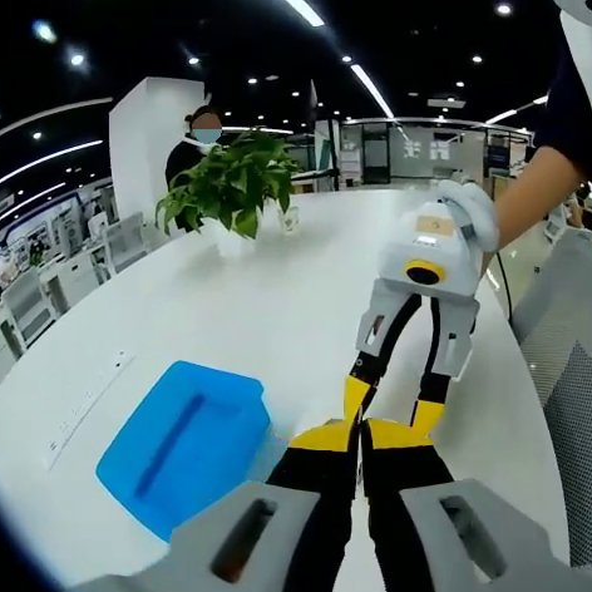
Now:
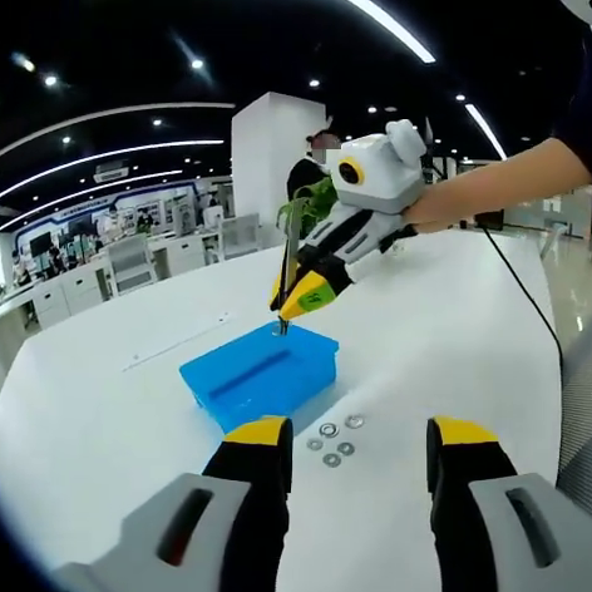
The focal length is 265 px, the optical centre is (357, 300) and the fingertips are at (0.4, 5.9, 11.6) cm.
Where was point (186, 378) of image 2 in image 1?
[105, 482]
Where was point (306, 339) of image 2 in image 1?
[222, 381]
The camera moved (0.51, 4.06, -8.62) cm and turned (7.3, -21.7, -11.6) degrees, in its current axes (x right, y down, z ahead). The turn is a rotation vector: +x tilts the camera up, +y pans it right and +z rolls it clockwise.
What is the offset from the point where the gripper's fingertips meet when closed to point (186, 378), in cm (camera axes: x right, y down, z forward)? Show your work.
In image 1: (105, 482)
Lens distortion: too large to triangulate
Estimated depth ≈ 23.9 cm
Right of the camera ≈ -18.9 cm
Down from the camera ≈ 8.6 cm
From the fingertips = (right, down, depth) - fingertips = (-18.9, 8.6, 23.9) - (0.4, 5.9, 11.6) = (-19.3, 2.7, 12.3) cm
Between the fingers? no
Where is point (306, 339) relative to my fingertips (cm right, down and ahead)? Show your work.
In image 1: (222, 381)
Lens distortion: too large to triangulate
Estimated depth ≈ 34.1 cm
Right of the camera ≈ -6.7 cm
Down from the camera ≈ 5.1 cm
From the fingertips = (right, down, depth) - fingertips = (-6.7, 5.1, 34.1) - (0.4, 5.9, 11.6) = (-7.1, -0.8, 22.5) cm
Between the fingers? no
